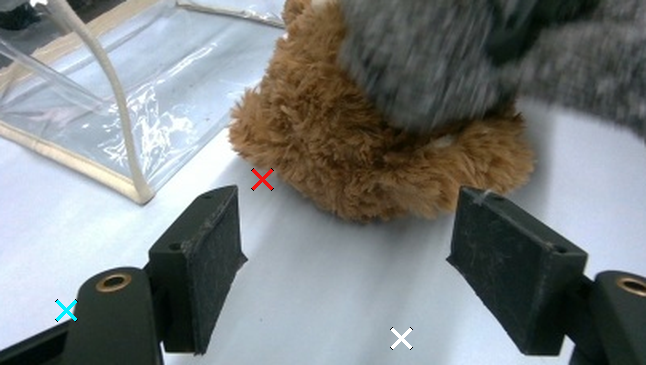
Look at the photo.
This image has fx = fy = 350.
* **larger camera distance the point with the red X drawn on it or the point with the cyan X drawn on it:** the point with the red X drawn on it
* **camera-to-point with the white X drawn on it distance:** 16.8 centimeters
